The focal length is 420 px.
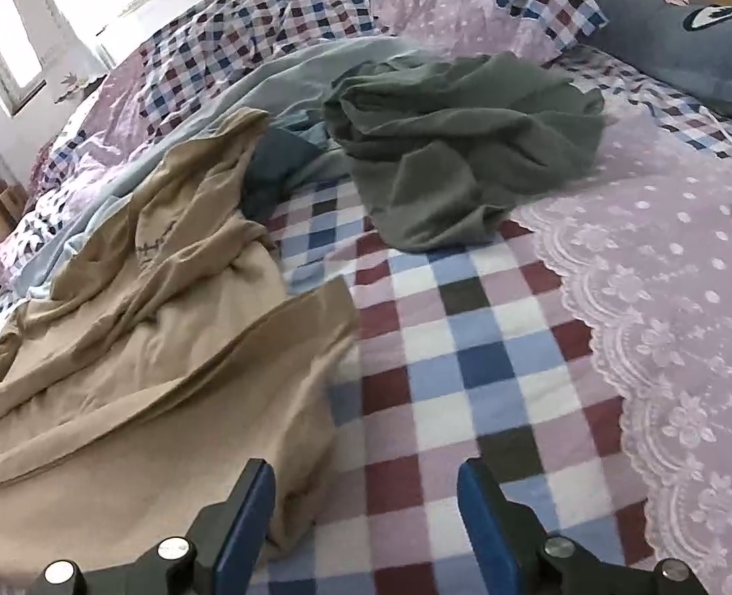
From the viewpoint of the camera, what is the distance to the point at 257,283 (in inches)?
11.52

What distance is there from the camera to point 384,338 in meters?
0.223

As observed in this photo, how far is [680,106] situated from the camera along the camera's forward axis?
0.386m

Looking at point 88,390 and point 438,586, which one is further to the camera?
point 88,390

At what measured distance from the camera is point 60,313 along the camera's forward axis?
0.452 m

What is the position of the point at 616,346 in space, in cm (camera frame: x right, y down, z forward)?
(12.1, 2.0, 17.4)

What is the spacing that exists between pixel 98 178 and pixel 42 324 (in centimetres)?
45.4

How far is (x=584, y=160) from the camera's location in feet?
0.968

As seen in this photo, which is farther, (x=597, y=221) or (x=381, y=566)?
(x=597, y=221)

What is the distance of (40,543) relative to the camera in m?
0.189

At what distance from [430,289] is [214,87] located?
2.427 ft

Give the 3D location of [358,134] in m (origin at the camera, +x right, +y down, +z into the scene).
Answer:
(-0.006, -0.146, 0.351)

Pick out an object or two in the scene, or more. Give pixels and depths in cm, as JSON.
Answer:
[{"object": "checked bedcover", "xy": [443, 378], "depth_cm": 19.2}, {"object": "grey-green garment", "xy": [457, 149], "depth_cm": 30.2}]

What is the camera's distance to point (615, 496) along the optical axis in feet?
0.422

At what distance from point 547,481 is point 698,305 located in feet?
0.436

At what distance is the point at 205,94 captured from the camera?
736 millimetres

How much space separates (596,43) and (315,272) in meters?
0.744
